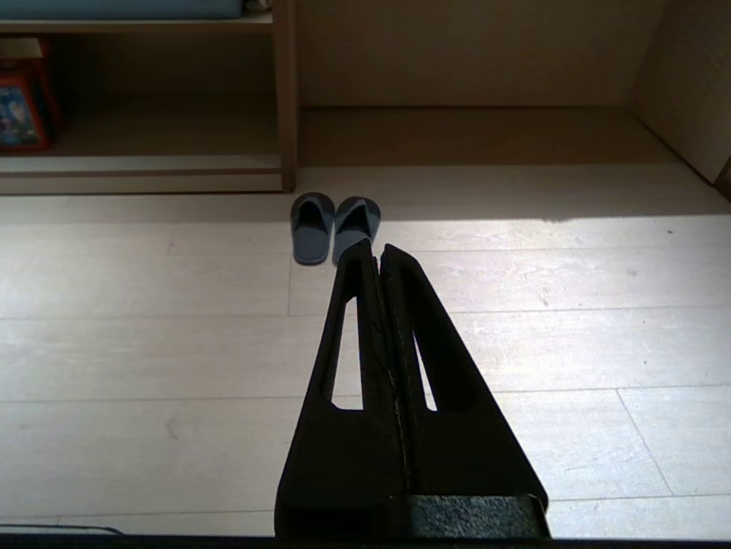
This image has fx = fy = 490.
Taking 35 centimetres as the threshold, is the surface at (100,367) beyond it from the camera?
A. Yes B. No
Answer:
A.
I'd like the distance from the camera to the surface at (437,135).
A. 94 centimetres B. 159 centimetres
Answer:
B.
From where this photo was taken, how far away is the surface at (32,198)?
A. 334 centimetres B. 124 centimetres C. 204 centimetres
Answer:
B.
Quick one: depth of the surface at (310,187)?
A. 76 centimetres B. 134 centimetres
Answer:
B.
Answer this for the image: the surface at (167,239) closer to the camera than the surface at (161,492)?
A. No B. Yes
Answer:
A.
